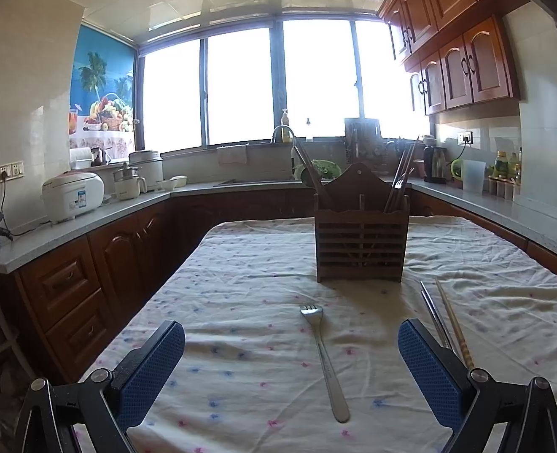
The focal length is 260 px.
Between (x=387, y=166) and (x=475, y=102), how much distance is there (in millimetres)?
829

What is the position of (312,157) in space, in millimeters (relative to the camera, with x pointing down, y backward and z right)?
(-515, -1894, 251)

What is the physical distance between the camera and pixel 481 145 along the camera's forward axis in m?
1.218

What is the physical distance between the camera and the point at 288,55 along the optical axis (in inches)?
73.33

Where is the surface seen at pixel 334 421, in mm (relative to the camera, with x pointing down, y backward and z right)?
(154, -160, 43)

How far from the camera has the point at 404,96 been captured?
174.9 centimetres

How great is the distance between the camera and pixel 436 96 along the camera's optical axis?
129.7cm

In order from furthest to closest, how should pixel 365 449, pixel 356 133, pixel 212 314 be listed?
pixel 356 133, pixel 212 314, pixel 365 449

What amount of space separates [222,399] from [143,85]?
2.676 metres

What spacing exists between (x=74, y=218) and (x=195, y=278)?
99.4 centimetres

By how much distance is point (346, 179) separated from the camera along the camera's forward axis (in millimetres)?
418

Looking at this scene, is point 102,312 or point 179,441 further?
point 102,312

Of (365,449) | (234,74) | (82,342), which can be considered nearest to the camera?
(365,449)

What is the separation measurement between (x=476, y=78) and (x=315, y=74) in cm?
133.7

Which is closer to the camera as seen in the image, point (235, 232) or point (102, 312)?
point (235, 232)

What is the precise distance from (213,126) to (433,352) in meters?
2.298

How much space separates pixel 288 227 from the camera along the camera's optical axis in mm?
698

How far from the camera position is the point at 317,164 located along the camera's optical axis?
165.7 cm

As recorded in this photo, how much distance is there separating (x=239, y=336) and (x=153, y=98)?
2.482 m

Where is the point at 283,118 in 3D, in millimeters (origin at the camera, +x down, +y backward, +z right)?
(-803, -1816, 32)

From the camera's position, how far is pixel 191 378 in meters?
0.213

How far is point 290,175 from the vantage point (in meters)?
1.894

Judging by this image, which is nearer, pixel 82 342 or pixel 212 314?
pixel 212 314
